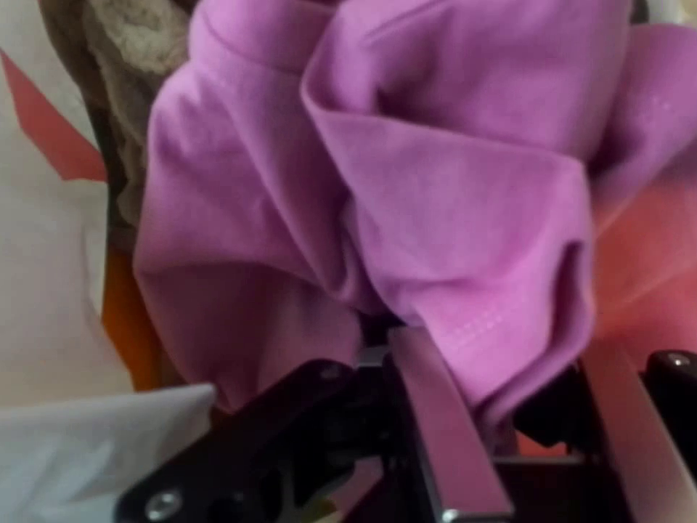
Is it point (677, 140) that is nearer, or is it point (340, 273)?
point (677, 140)

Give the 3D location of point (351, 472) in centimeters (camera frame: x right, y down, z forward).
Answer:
(0.1, 4.8, 12.0)

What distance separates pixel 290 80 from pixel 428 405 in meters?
0.07

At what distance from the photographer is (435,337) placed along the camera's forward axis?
108 mm

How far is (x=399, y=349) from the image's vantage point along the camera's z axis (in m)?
0.11

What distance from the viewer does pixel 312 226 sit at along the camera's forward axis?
0.409 ft

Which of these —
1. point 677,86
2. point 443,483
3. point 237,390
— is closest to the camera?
point 443,483

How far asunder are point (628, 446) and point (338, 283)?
0.07 m

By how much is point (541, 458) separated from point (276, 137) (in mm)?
82

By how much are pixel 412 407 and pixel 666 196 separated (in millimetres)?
73

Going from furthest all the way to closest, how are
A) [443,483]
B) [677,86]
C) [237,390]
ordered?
[237,390], [677,86], [443,483]

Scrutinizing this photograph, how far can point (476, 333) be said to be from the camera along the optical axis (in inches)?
4.09

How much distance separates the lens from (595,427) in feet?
0.31

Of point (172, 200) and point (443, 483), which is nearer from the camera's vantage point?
point (443, 483)

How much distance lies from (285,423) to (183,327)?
61 millimetres

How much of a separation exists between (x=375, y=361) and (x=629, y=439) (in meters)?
0.06

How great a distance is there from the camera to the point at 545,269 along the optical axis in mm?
98

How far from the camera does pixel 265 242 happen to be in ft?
0.43

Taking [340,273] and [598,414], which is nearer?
[598,414]

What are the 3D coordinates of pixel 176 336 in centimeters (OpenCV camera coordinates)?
(-4.8, 2.1, 14.8)

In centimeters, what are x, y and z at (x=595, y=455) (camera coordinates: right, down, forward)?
(4.1, 3.2, 8.9)

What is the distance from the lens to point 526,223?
0.328 ft

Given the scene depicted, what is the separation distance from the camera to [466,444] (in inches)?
3.46
